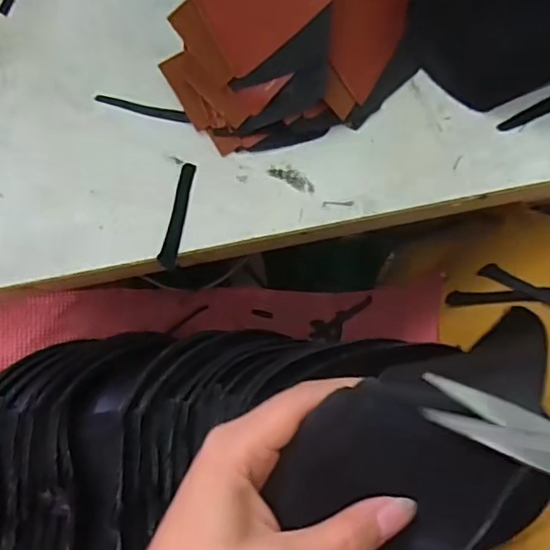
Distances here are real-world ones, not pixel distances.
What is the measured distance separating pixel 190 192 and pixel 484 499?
0.717 ft

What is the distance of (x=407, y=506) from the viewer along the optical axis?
0.760 ft

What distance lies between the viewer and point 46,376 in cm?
32.3

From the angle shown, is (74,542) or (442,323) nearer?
(74,542)

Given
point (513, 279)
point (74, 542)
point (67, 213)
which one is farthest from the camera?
point (513, 279)

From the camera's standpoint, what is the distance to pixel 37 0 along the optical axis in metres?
0.36

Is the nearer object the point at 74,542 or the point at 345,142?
the point at 74,542

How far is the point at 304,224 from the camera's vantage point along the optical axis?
13.59 inches

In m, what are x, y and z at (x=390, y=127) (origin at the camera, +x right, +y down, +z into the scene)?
(0.070, -0.090, 0.359)

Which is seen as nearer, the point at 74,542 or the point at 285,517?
the point at 285,517

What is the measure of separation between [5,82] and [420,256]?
0.33 metres

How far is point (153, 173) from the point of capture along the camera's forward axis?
34.6 cm

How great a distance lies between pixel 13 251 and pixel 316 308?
27.6 centimetres

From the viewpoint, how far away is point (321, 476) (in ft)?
0.78

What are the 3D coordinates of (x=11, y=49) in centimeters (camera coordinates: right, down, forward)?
(-16.7, -14.3, 35.6)

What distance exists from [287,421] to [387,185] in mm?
177

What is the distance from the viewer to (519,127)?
364 mm

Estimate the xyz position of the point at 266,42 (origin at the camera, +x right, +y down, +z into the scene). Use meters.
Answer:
(-0.005, -0.129, 0.322)

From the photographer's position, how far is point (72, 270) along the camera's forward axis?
0.33m

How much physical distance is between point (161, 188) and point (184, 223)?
25 millimetres

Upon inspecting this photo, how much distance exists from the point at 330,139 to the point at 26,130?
0.610 feet

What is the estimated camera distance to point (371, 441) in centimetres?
23.3

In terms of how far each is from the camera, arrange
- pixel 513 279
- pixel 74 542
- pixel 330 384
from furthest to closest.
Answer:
pixel 513 279 > pixel 74 542 > pixel 330 384
